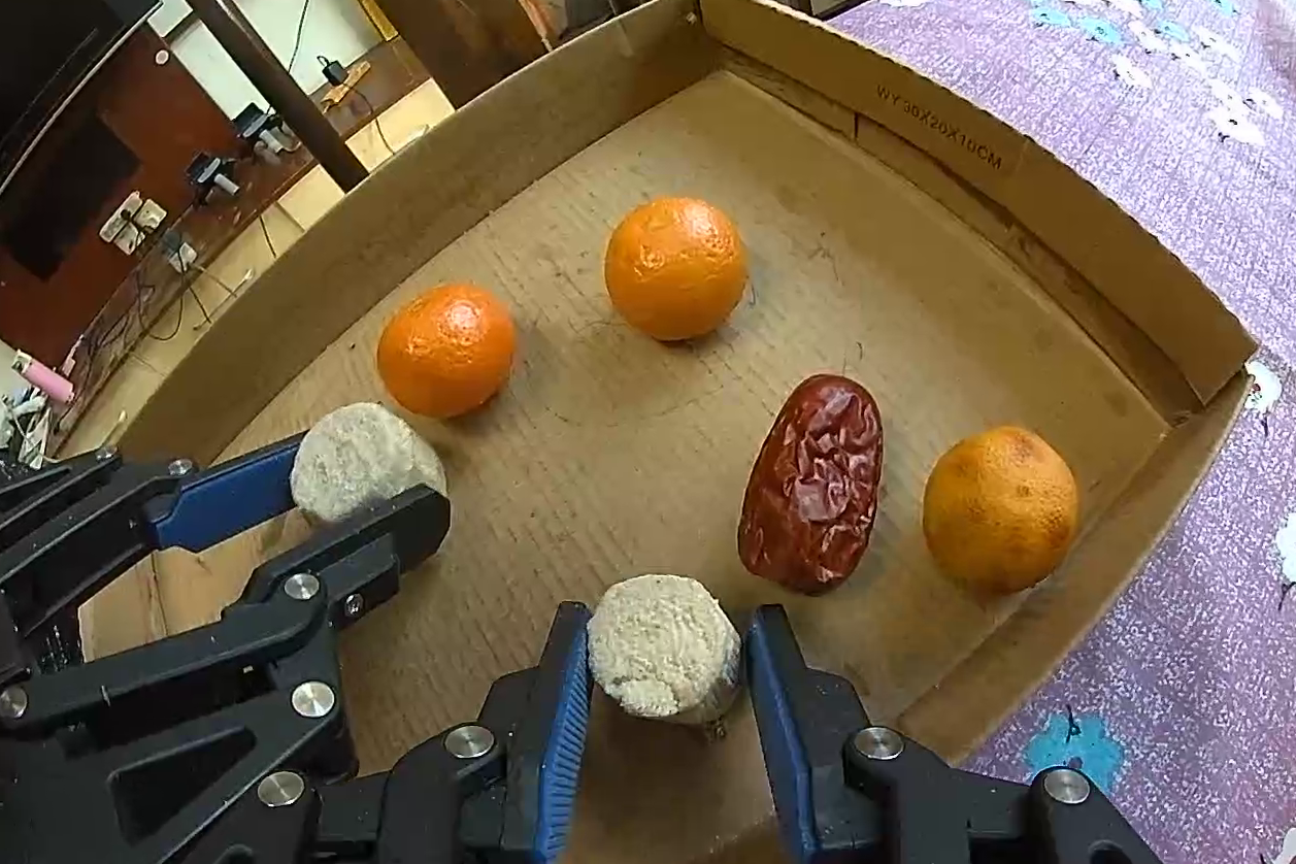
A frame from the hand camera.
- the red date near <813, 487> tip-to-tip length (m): 0.04
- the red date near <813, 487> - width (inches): 1
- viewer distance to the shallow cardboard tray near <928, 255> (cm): 16
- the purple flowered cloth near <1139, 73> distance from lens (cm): 17
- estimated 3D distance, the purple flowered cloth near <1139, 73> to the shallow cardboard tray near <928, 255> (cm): 17
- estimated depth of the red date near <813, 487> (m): 0.12
